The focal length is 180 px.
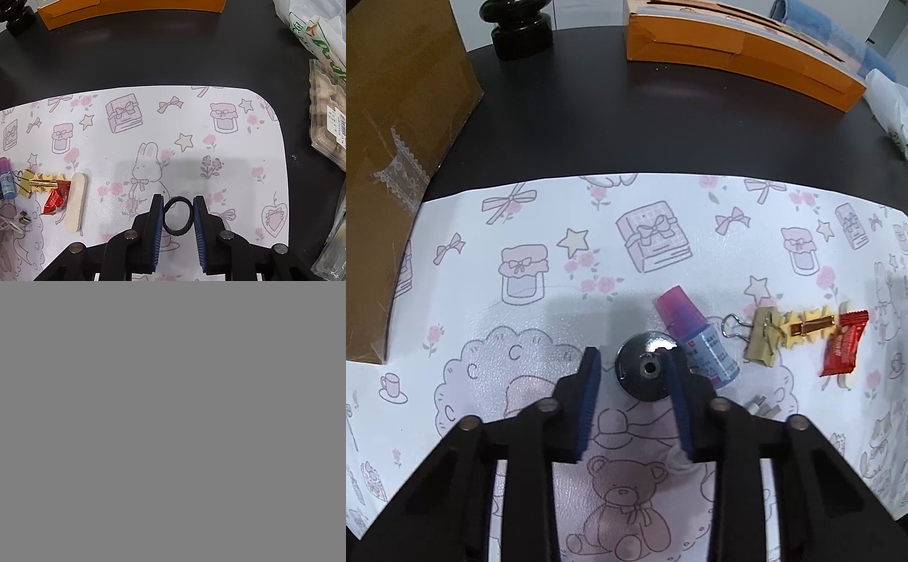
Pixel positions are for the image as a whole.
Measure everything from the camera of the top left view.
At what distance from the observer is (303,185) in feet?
0.61

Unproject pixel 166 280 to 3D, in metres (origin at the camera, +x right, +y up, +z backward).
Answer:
(-0.008, -0.146, -0.152)

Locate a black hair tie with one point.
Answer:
[177,217]

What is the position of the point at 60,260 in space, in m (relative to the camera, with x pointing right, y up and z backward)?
(-0.047, -0.048, -0.052)

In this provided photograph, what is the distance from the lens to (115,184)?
0.18 meters

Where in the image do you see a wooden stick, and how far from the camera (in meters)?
[76, 199], 0.166 meters

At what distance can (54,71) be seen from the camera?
226 millimetres

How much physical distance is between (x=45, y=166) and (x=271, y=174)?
0.895ft

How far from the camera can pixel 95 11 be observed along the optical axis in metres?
0.25

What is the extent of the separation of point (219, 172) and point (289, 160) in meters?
0.10

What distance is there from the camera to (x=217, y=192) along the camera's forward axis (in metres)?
0.18

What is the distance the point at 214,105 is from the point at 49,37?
33.6 centimetres

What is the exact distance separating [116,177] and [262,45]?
294 millimetres

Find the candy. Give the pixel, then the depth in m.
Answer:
[56, 199], 0.150 m

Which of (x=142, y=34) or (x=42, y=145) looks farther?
(x=142, y=34)

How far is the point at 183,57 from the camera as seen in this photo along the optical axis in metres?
0.23

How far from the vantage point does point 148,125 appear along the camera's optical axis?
0.20m

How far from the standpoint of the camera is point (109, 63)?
0.745ft

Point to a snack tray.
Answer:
(345,126)

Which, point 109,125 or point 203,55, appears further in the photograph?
point 203,55

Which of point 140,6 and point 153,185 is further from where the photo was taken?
point 140,6
